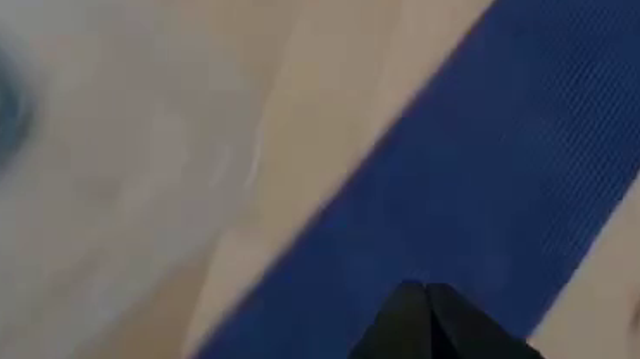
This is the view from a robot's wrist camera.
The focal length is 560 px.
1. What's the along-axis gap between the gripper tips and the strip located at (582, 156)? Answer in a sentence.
Measured along the approach axis, the fingertips are short of the strip located at (582, 156) by 137 millimetres.
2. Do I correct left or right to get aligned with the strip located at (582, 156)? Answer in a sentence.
From the hand's current position, the strip located at (582, 156) is to the right.
